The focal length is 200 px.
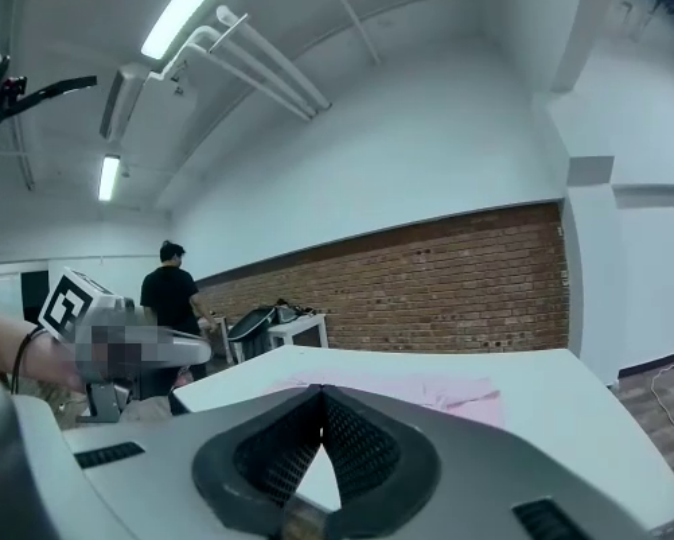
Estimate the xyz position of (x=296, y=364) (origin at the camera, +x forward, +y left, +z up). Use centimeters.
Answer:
(74.5, 15.9, -37.6)

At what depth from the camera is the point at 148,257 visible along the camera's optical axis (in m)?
3.127

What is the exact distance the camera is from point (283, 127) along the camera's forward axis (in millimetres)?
2008

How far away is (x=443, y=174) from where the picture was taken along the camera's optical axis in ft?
4.398

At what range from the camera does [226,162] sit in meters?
2.512

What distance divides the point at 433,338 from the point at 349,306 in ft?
2.570

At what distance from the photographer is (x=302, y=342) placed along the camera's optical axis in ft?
6.826

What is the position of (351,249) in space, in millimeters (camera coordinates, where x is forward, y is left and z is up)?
(1830, -134, 182)

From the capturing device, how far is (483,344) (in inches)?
51.82

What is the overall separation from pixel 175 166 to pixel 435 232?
11.804ft

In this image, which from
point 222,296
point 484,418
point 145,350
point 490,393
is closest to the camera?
point 145,350

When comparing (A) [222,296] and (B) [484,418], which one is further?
(A) [222,296]

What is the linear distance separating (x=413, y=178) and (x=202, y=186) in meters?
3.185

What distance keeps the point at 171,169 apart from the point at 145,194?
3.611 ft

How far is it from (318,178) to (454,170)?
1144 millimetres

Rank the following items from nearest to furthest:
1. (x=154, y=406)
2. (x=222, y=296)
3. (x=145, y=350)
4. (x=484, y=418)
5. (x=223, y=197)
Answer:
(x=145, y=350) → (x=484, y=418) → (x=154, y=406) → (x=223, y=197) → (x=222, y=296)

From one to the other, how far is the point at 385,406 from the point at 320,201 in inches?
73.94

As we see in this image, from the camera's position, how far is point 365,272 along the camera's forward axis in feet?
5.821

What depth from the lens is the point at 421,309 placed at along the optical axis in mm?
1551

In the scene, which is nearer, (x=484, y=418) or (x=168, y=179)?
(x=484, y=418)

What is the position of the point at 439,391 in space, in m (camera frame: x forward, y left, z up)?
(0.420, -0.256, -0.290)

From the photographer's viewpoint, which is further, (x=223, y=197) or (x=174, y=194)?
(x=174, y=194)

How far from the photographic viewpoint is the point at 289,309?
5.775 feet
